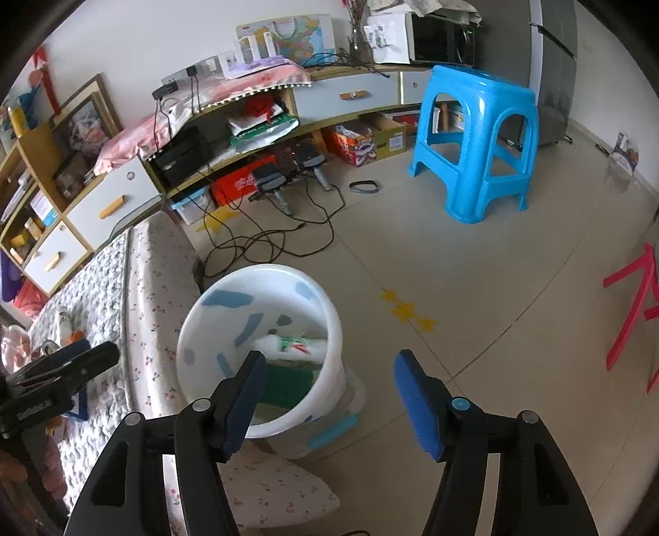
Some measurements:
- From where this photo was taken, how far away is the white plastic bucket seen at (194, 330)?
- 0.269 m, roughly.
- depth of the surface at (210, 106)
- Somewhere near 0.580 m.
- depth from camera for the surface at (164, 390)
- It's 0.209 m away.
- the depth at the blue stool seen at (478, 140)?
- It's about 0.513 m away.
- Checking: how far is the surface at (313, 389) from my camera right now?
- Roughly 0.205 m from the viewpoint.
